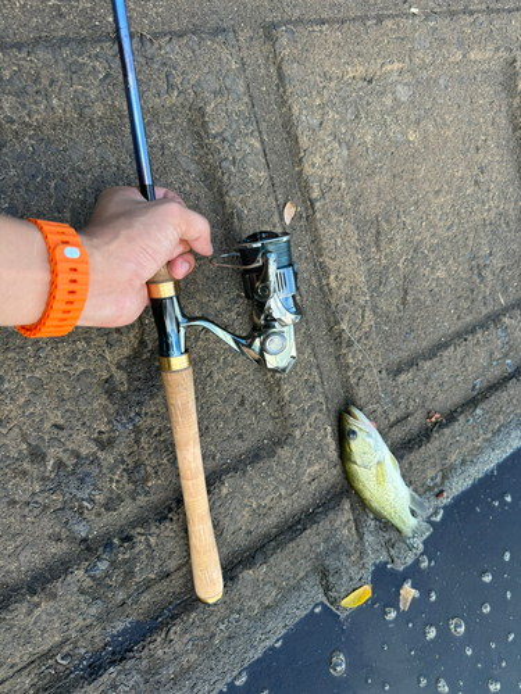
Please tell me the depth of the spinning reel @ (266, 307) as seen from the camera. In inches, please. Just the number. 19.7
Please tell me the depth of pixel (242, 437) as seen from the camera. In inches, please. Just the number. 22.5
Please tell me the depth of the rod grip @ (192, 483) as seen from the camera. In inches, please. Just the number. 19.4
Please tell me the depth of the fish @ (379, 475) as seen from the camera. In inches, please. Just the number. 24.4
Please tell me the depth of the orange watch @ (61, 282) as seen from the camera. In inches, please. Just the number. 16.3
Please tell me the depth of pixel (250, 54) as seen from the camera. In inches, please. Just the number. 22.3
